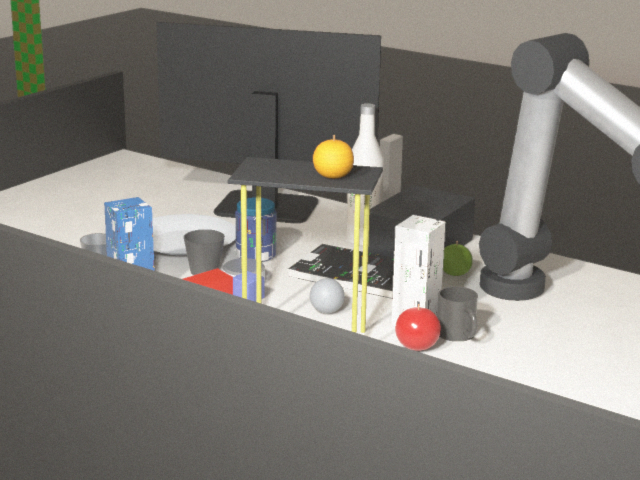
(1) In this picture, how far from the camera is the point at (x=480, y=212)?
Solution: 4.71 metres.
(2) In this picture, how far from the camera is the monitor at (x=262, y=98)?
Solution: 2.74 metres.
(3) In this picture, how far from the camera is the ball at (x=327, y=295)?
Solution: 2.29 metres.
(4) In this picture, how far from the camera is the cup at (x=204, y=250)?
Solution: 2.45 metres.
(5) In this picture, how far from the camera is the point at (x=129, y=35)?
Solution: 7.57 metres.
(6) In this picture, how far from the camera is the box at (x=417, y=264)?
Solution: 2.21 metres.
